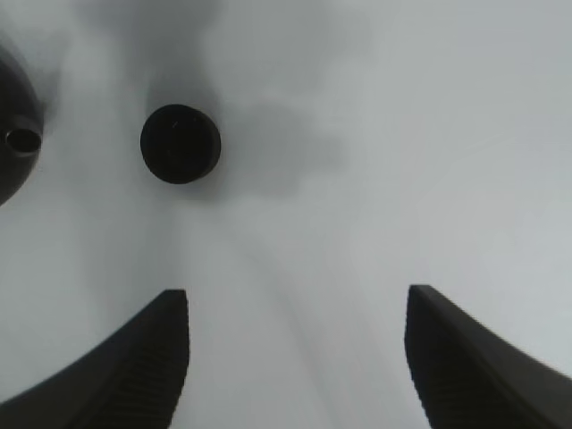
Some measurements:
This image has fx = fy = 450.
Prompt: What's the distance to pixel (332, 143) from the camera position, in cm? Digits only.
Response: 28.8

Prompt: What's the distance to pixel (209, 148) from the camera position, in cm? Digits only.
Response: 28.7

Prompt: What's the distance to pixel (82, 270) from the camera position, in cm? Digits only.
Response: 33.7

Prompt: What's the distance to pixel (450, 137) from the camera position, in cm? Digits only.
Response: 27.4

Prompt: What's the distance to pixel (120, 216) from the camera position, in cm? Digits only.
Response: 32.4

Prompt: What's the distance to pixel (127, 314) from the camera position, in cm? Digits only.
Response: 33.5

